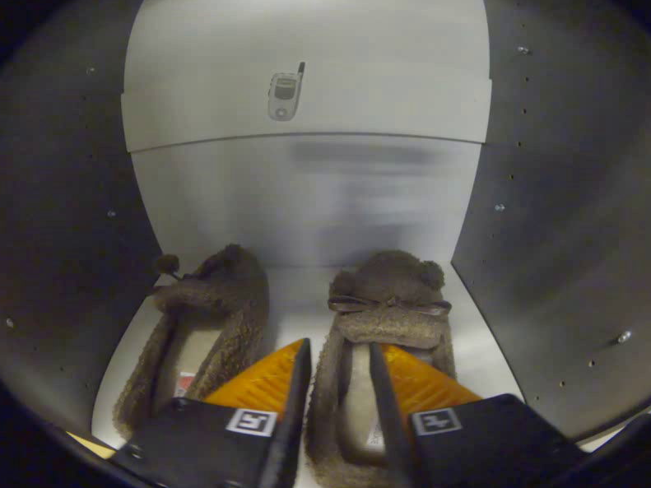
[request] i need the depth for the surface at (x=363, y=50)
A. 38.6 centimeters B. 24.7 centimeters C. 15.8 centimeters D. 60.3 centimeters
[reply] C.
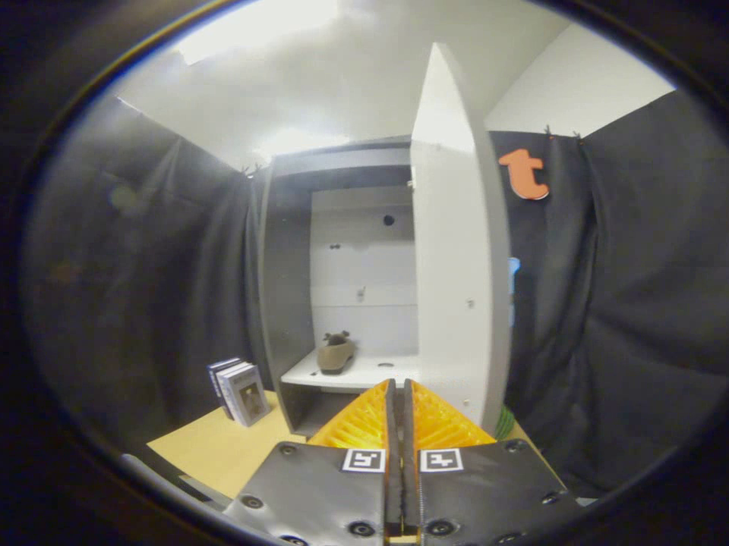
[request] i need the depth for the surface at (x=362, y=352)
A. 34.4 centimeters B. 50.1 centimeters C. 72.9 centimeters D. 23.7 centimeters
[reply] C.
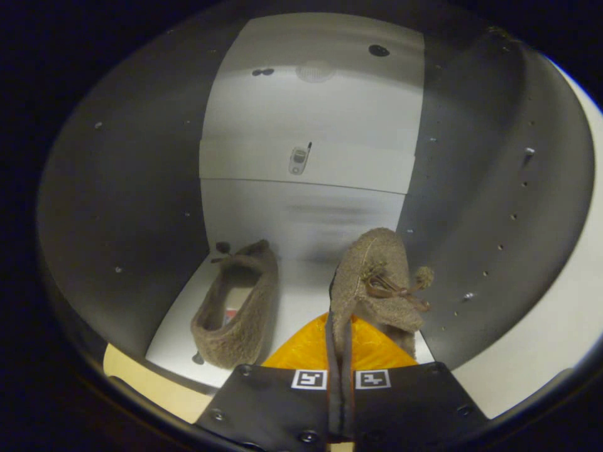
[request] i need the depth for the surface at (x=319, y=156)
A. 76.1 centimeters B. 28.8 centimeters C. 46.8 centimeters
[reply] B.
